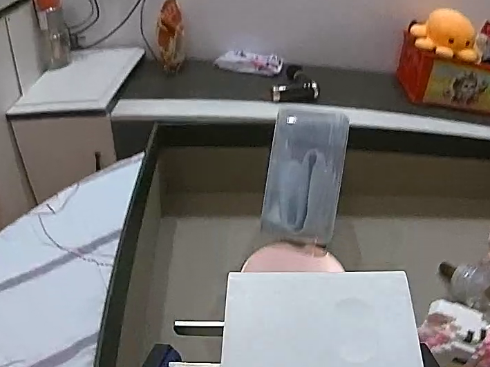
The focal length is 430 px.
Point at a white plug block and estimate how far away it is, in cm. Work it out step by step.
Position in the image: (317, 349)
Edge pixels: (222, 350), (419, 348)
Apparent span = √((419 - 222)² + (350 - 348)²) = 197 px
True span ≈ 4.8 cm
Depth = focal length × true span / apparent span = 430 × 4.8 / 197 = 10.5 cm
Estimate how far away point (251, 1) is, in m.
1.11
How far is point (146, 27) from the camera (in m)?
1.14
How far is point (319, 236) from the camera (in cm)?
18.5
